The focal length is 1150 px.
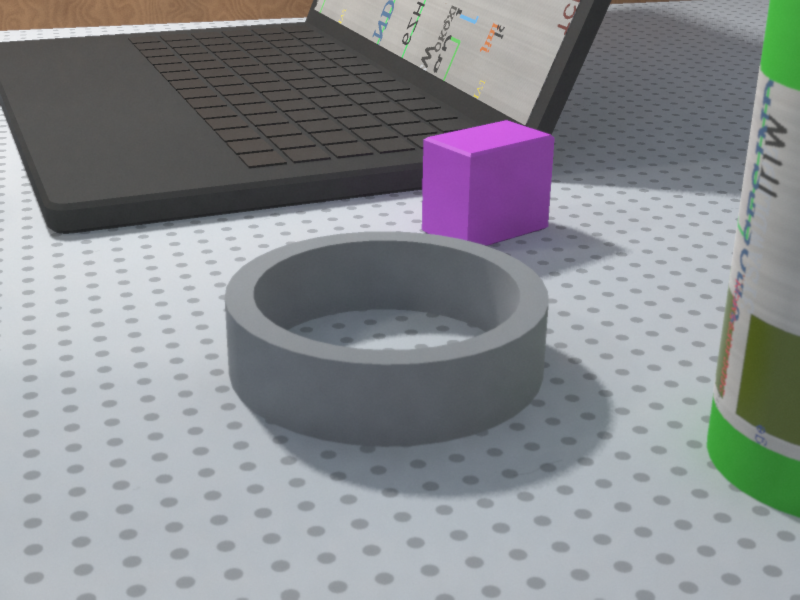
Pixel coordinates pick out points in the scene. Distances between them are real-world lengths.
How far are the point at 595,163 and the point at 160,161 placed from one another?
7.53 inches

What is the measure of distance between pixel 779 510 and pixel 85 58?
487 mm

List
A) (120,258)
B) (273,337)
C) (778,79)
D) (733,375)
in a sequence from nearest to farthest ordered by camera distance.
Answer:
(778,79)
(733,375)
(273,337)
(120,258)

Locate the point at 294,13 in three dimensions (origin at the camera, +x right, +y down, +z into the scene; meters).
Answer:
(-0.074, -0.202, 0.813)

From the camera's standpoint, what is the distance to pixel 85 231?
1.420 feet

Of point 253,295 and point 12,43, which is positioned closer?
point 253,295

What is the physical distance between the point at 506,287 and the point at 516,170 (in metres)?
0.088

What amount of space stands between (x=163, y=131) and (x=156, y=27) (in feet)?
0.961

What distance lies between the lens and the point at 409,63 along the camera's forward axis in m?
0.605

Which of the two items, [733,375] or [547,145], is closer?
[733,375]

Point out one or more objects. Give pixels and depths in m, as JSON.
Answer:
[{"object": "laptop", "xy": [278, 104], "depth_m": 0.553}]

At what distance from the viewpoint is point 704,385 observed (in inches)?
12.99

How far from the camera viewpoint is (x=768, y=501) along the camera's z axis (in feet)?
0.903

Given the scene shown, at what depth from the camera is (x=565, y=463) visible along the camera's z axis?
0.292 metres

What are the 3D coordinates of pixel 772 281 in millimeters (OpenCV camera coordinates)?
(83, -4, 259)

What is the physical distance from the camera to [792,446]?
0.873 ft

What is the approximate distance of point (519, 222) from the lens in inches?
16.95

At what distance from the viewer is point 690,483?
0.284 meters
